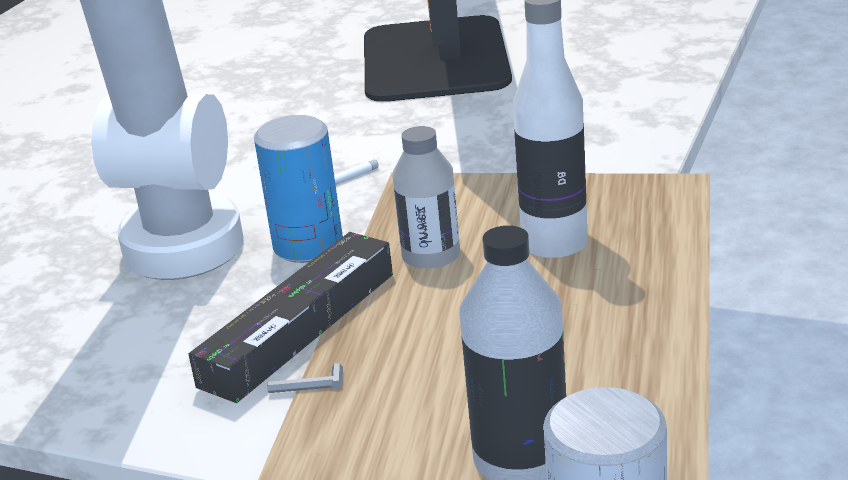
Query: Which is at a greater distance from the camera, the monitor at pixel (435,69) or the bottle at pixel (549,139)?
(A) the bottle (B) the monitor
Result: (B)
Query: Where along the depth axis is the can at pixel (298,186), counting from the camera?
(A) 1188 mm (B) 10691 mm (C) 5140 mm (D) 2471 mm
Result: (A)
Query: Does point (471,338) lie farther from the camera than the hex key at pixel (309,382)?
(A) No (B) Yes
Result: (A)
